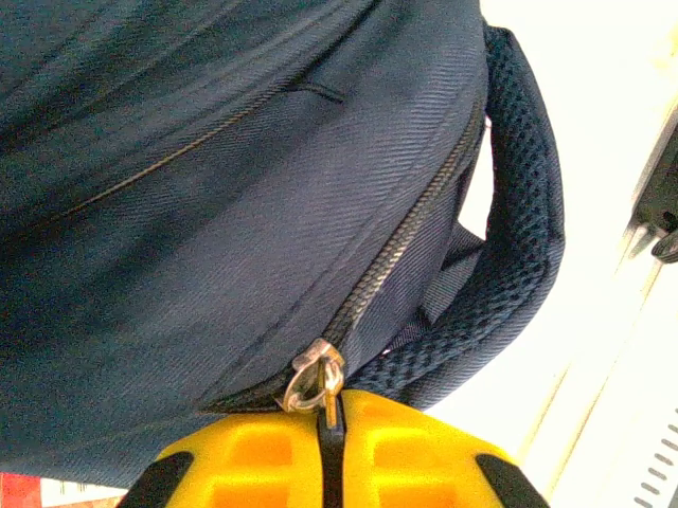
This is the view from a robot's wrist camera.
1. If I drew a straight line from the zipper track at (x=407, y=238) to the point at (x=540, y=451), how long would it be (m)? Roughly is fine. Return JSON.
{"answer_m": 0.25}
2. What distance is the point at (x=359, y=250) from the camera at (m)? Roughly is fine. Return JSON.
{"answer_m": 0.08}
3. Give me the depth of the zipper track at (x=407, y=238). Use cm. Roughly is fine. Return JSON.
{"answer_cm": 9}
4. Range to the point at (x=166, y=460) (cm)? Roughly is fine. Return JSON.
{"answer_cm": 6}
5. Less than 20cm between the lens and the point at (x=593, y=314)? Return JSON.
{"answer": false}
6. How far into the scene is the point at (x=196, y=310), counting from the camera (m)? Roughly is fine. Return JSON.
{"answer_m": 0.08}
